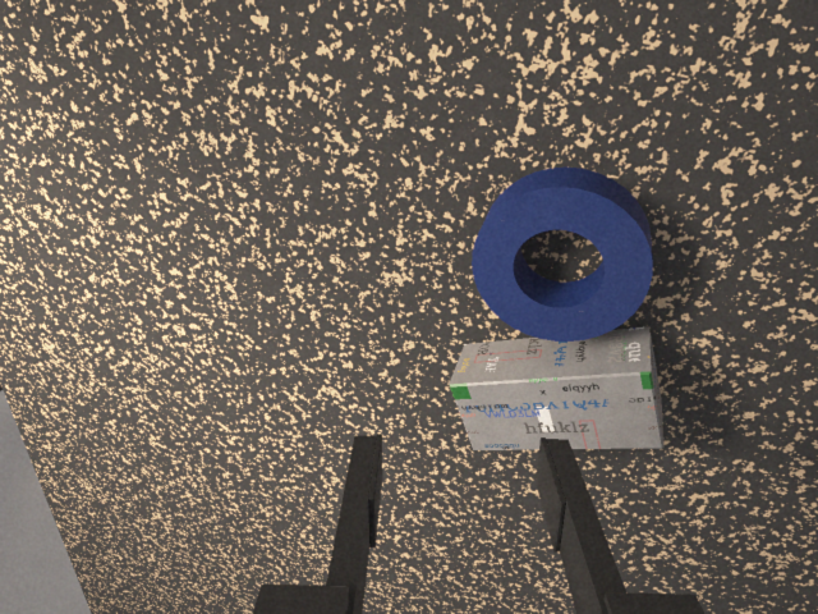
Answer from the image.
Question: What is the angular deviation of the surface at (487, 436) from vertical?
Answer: ~90°

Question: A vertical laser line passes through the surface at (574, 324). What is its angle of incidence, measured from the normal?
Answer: ~0°

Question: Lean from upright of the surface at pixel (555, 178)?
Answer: ~0°

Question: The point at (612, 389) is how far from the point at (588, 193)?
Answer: ~74 mm

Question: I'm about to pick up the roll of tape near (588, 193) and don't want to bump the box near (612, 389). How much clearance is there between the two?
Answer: ~9 mm

